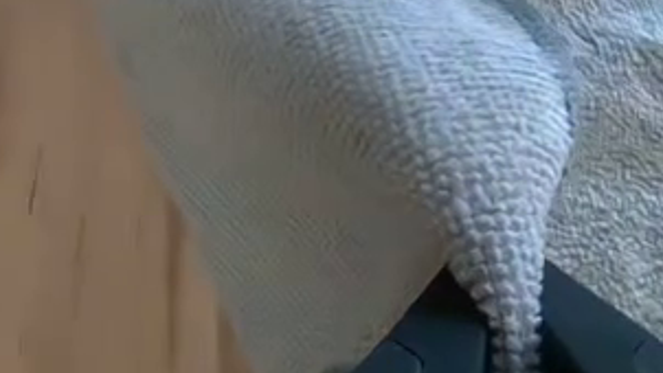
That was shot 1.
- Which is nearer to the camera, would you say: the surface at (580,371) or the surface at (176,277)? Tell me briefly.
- Looks like the surface at (580,371).
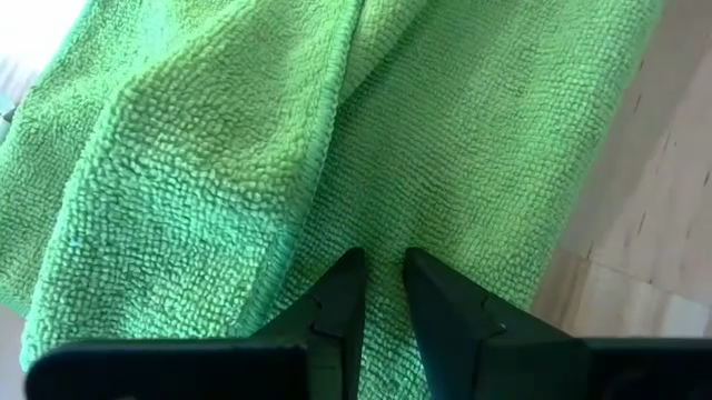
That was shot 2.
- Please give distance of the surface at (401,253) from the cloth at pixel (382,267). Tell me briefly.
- About 0.7 cm.
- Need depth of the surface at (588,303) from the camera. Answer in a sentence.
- I'd estimate 9.6 cm.
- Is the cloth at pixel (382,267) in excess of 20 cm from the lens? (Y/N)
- N
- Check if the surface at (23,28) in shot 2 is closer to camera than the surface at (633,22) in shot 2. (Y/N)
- N
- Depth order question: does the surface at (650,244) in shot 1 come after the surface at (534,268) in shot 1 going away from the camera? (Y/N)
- Y
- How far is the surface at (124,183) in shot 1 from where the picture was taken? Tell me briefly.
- Somewhere near 19.3 cm.
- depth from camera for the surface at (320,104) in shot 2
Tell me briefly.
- About 11.0 cm from the camera.
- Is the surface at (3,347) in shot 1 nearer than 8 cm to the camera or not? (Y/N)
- N
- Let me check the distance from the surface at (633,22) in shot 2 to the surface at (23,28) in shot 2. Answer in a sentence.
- My estimate is 21.1 cm.
